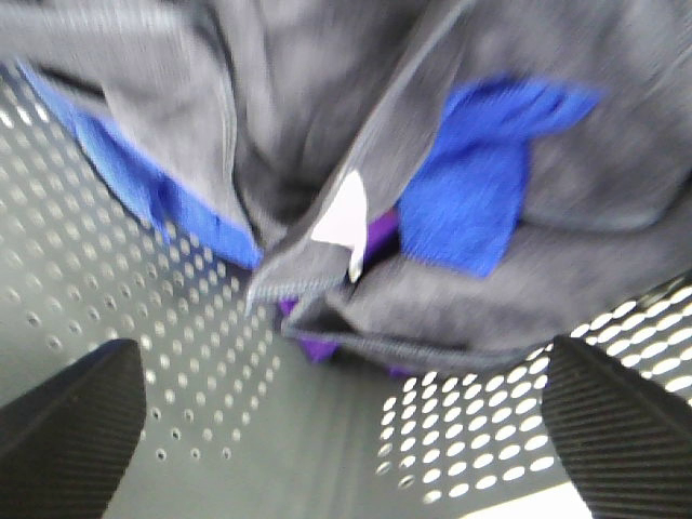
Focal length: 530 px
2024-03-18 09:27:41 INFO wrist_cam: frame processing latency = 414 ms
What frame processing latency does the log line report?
414 ms
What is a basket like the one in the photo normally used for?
Holding laundry or other items
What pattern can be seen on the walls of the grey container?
The walls have rows of small holes.
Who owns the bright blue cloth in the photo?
The photo can't tell us who owns the blue cloth.
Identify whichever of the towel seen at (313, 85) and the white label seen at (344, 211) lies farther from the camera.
Of the towel seen at (313, 85) and the white label seen at (344, 211), the more remote from the camera is the towel.
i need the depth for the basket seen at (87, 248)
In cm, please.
The distance from the camera to the basket seen at (87, 248) comes out to 20.6 centimetres.
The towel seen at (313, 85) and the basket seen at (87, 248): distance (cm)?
The direct distance between the towel seen at (313, 85) and the basket seen at (87, 248) works out to 10.6 centimetres.
